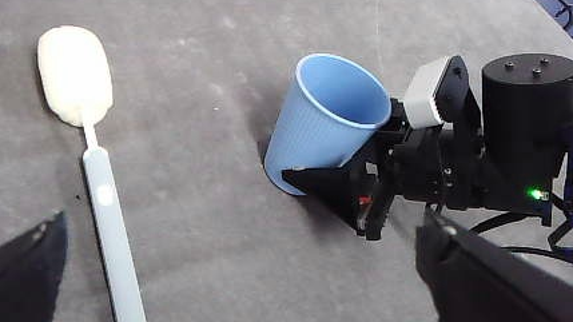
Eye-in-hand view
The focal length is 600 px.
How far am I from the blue cup, measured at the fingertips? A rough figure will do. Answer: 40 cm.
How far am I from the brush handle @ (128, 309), measured at the fingertips? A rough figure will do. Answer: 29 cm.
